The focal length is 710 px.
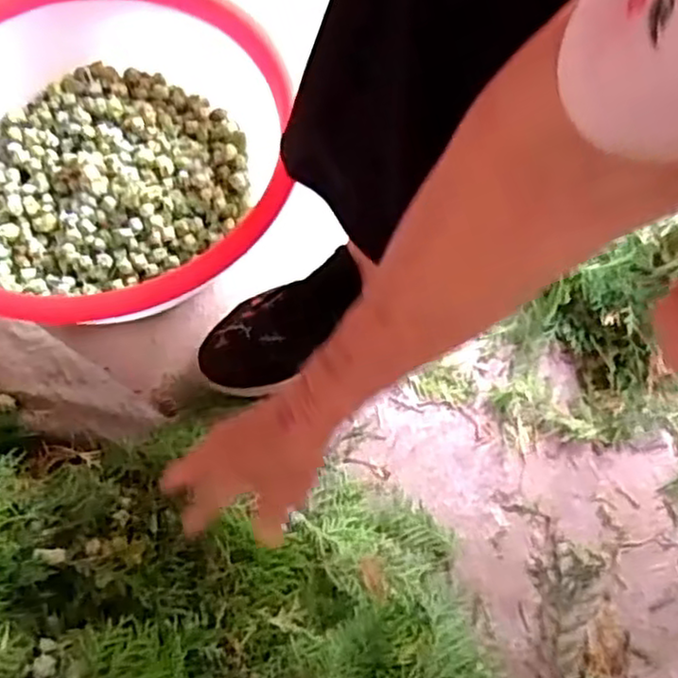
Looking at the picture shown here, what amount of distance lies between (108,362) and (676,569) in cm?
49.6

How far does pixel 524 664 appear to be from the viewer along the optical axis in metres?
0.542

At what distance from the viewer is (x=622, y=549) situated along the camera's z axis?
0.581 m

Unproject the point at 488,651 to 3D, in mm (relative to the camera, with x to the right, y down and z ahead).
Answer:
(111, 236, 540)

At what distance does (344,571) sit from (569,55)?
0.389 meters

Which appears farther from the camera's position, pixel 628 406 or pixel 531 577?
pixel 628 406

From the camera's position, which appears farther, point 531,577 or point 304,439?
point 531,577

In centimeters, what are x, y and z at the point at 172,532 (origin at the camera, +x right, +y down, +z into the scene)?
(-12.7, 14.8, 53.0)

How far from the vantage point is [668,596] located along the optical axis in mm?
570

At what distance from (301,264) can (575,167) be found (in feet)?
1.110

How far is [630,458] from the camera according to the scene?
24.28 inches

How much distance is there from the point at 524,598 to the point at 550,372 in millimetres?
195

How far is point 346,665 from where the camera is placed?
1.605 feet

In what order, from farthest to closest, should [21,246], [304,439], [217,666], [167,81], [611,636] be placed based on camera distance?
[167,81]
[21,246]
[611,636]
[217,666]
[304,439]

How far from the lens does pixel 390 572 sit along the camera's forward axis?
543 millimetres

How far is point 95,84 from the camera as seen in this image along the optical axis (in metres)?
0.684

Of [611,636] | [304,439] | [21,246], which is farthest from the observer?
[21,246]

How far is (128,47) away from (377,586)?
1.787 feet

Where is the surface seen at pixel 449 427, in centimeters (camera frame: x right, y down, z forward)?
(9.2, 7.6, 60.9)

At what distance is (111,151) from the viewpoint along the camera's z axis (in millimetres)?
645

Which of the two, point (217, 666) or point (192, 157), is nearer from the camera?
point (217, 666)

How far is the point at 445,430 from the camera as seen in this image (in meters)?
0.609

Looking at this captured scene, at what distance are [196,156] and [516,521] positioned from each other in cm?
42.8
